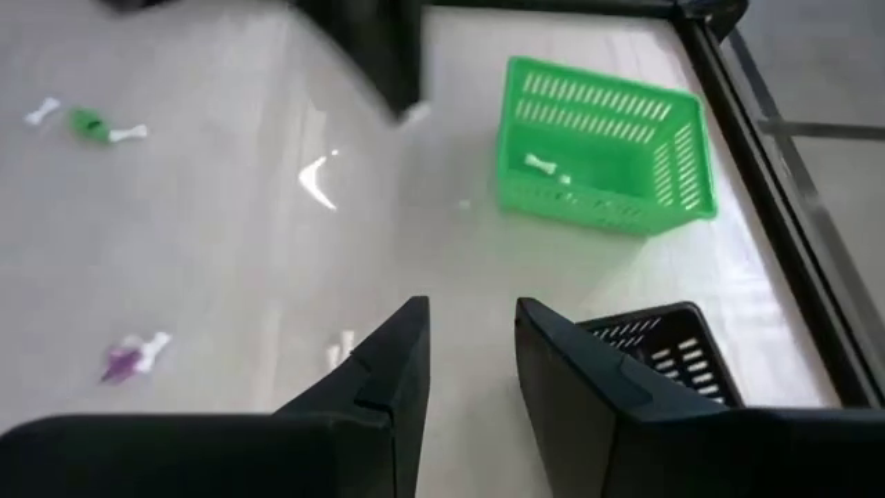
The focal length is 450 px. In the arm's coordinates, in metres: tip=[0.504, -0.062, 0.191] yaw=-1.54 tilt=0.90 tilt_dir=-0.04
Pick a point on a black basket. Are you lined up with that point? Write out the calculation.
Black basket: at (661, 334)
Going straight down, the gripper lands at: (429, 434)
Error right in the image ≈ 0.141 m
Error up in the image ≈ 0.056 m
Image right, in the arm's axes = (cos(yaw), sin(yaw)) = (cos(-1.54), sin(-1.54)) = (0.031, -1.000)
Image up, in the arm's axes = (-sin(yaw), cos(yaw)) = (1.000, 0.031)
Move = error right × image right + error up × image up = 0.141 × (0.031, -1.000) + 0.056 × (1.000, 0.031) = (0.060, -0.139) m
Goal = tip + move = (0.504, -0.062) + (0.060, -0.139) = (0.564, -0.201) m
Length of the move = √(0.060² + (-0.139)²) = 0.151 m
Lined up (within 0.02 m)? 0.151 ≥ 0.02, so no
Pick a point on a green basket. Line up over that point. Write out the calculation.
Green basket: at (603, 154)
Going straight down, the gripper lands at: (429, 434)
Error right in the image ≈ 0.144 m
Error up in the image ≈ 0.222 m
Image right, in the arm's axes = (cos(yaw), sin(yaw)) = (cos(-1.54), sin(-1.54)) = (0.031, -1.000)
Image up, in the arm's axes = (-sin(yaw), cos(yaw)) = (1.000, 0.031)
Move = error right × image right + error up × image up = 0.144 × (0.031, -1.000) + 0.222 × (1.000, 0.031) = (0.226, -0.137) m
Goal = tip + move = (0.504, -0.062) + (0.226, -0.137) = (0.730, -0.199) m
Length of the move = √(0.226² + (-0.137)²) = 0.264 m
Lined up already (within 0.02 m)? 0.264 ≥ 0.02, so no
